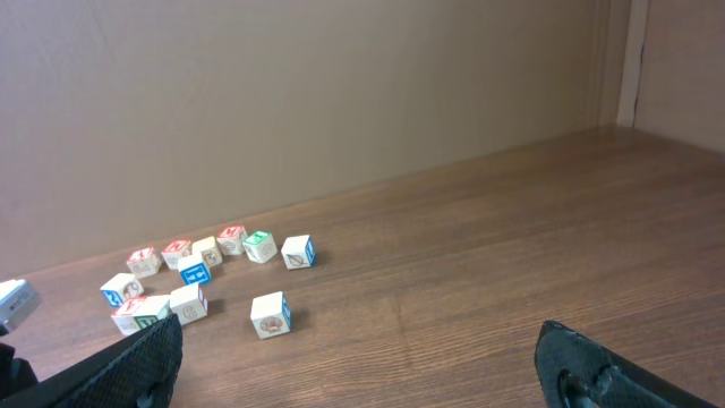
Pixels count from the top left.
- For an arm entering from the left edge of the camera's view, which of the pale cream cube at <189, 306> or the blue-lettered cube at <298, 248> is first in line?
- The pale cream cube
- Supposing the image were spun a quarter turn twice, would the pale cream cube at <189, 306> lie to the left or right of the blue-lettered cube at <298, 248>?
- Right
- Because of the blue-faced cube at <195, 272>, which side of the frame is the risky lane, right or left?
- Left
